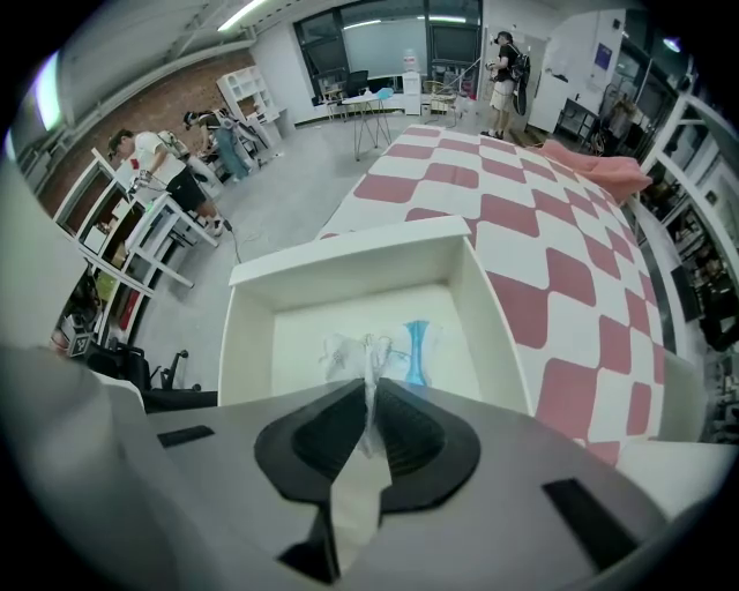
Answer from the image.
Which is further off, pixel [367, 305] or pixel [485, 242]?
pixel [485, 242]
What's the distance from my viewpoint to pixel [315, 316]?
145 millimeters
Tell me how far into the scene pixel [364, 281] sits, measured from the camera.
138 millimeters
How far does pixel [219, 311] lie from the point of view of this shot?
1170 millimeters
Check whether the distance from the camera to pixel [225, 202] is below 1100 millimeters.
no
For this image, determine the depth of pixel [230, 216].
1762 millimeters
